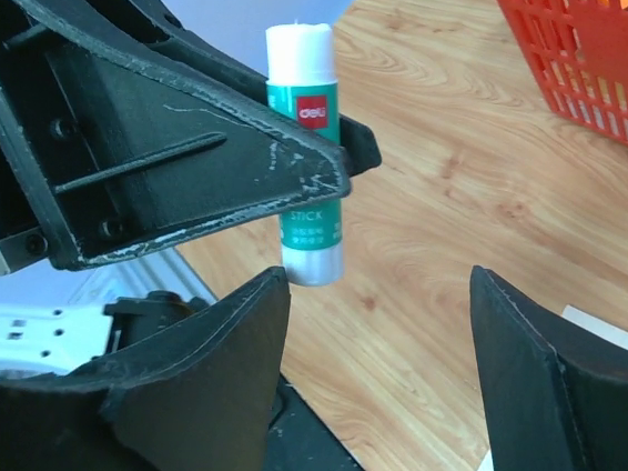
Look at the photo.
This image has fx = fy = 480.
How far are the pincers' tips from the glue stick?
around 0.071 m
